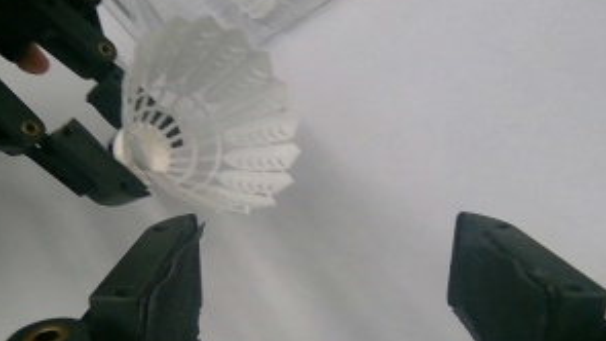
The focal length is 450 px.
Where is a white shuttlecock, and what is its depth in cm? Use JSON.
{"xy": [204, 140], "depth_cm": 16.7}
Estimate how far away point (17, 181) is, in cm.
27.1
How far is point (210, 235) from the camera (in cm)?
23.8
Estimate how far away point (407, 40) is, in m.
0.292
